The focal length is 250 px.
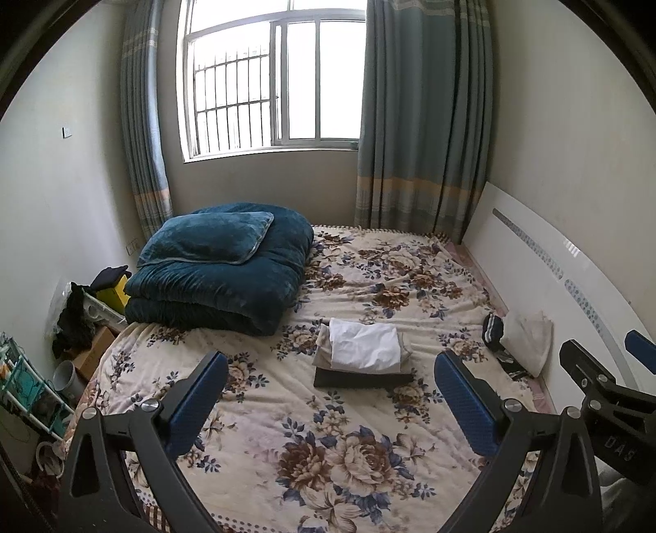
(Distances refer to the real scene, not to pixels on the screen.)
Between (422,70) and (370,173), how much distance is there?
2.741 ft

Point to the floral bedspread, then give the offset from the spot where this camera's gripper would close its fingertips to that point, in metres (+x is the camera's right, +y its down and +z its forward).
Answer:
(328, 442), offset (-0.006, 0.446, 0.502)

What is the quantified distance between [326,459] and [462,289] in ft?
3.49

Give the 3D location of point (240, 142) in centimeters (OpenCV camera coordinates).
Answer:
(-77.4, -116.7, 184.2)

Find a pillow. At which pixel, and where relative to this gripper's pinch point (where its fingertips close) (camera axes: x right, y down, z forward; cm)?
(208, 237), offset (-57.5, -23.1, 95.8)

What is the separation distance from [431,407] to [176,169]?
2429 mm

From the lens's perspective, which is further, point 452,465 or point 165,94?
point 165,94

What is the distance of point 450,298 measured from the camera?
1.16 meters

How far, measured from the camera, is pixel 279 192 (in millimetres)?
1860

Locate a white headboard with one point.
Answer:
(574, 279)

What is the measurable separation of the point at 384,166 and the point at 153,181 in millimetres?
1892

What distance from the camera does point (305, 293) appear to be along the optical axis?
117.0 centimetres

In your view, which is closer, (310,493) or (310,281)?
(310,493)

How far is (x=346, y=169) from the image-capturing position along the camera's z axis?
1.72 m

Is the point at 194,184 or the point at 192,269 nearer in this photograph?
the point at 192,269

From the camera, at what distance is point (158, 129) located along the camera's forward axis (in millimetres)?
1523

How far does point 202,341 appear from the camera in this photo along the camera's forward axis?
0.92 m

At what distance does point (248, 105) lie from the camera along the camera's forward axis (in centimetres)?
164.0

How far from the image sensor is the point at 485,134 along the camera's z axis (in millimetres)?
1341

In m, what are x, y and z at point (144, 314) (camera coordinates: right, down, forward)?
(-0.889, 0.167, 0.959)

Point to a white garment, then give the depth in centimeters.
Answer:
[526,340], 81.4 centimeters
